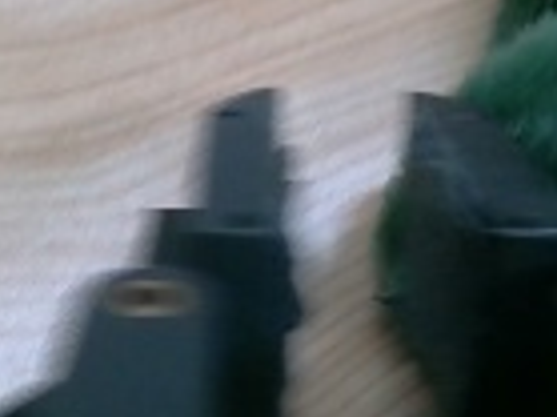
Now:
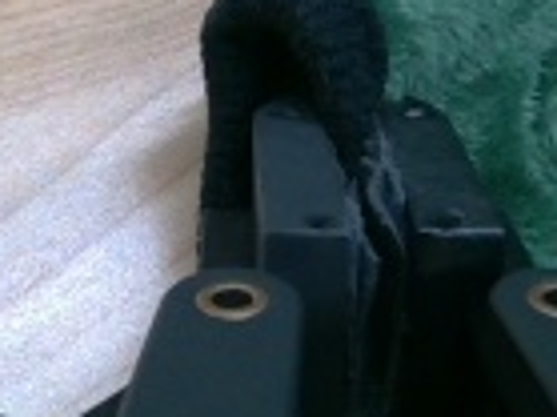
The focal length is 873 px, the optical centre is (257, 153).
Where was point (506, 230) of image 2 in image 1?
on the gripper
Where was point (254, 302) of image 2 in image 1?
on the gripper
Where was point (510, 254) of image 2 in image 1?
on the gripper
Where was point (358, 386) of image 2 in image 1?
on the gripper
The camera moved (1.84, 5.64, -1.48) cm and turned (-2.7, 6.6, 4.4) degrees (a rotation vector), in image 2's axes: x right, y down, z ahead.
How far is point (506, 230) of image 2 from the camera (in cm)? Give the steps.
Same point in image 1: it moves with the camera, so can't triangulate
Estimated depth ~ 7.3 cm
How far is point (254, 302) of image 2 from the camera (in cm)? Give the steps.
Same point in image 1: it moves with the camera, so can't triangulate
Estimated depth ~ 6.9 cm
